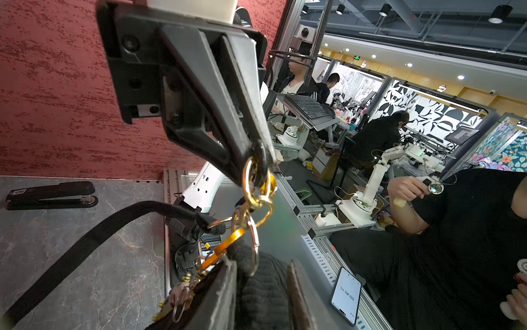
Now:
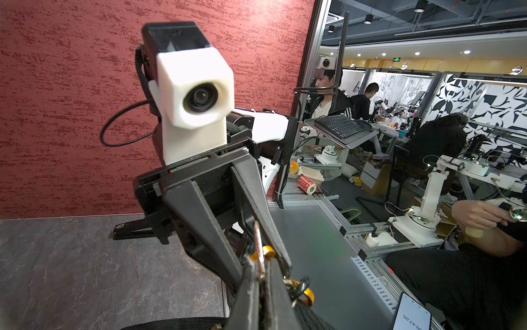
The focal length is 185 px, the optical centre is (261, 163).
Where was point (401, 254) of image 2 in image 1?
[343, 233]
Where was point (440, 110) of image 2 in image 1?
[383, 111]
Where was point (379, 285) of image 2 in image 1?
[323, 261]
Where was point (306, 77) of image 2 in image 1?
[281, 45]
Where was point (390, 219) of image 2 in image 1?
[337, 202]
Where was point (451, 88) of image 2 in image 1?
[395, 93]
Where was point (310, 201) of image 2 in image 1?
hidden
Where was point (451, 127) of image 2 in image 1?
[390, 127]
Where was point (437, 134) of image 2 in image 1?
[379, 131]
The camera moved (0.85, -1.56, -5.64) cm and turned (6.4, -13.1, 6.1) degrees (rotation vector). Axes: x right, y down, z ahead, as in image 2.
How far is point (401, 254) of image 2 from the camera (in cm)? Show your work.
In image 1: (343, 233)
Lens distortion: small, but non-square pixels can throw off triangulation
Estimated depth ≈ 69.5 cm
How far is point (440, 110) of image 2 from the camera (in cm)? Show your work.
In image 1: (383, 111)
Lens distortion: small
Without the rotation = (383, 111) rotated by (-6.4, 13.1, -6.1) degrees = (443, 107)
Parallax in x = 443 - 440 = 3 px, too small to triangulate
Estimated depth ≈ 282.9 cm
